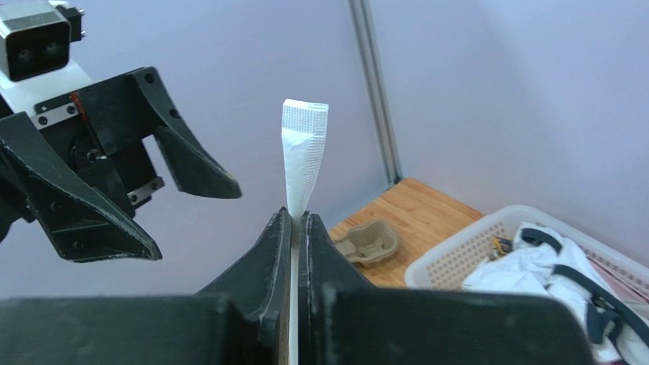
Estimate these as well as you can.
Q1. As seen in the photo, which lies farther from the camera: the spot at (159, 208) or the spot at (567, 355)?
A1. spot at (159, 208)

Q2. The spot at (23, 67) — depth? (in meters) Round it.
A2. 0.25

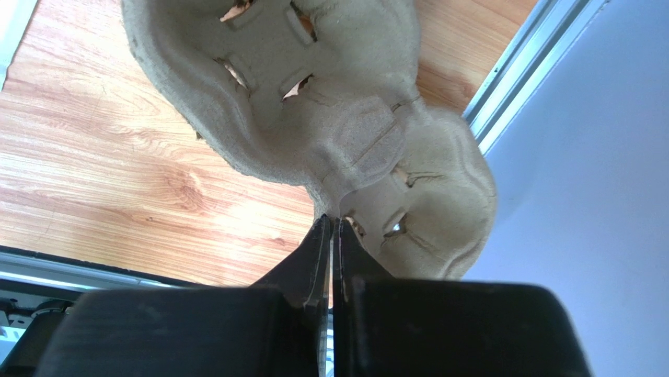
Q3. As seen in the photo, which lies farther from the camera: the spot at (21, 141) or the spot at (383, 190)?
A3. spot at (21, 141)

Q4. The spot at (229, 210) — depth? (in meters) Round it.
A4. 0.27

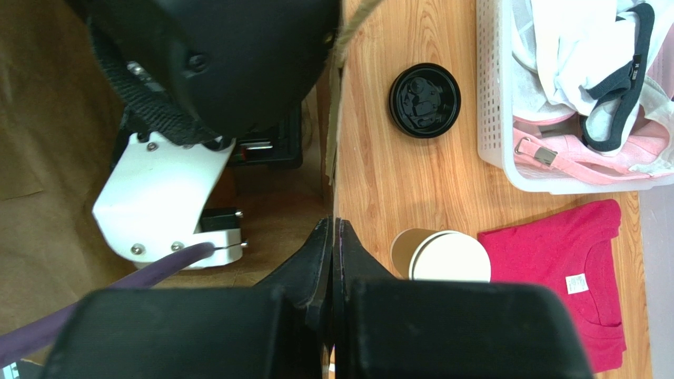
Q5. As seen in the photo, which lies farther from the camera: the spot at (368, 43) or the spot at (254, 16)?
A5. spot at (368, 43)

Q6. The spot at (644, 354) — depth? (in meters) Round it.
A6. 0.55

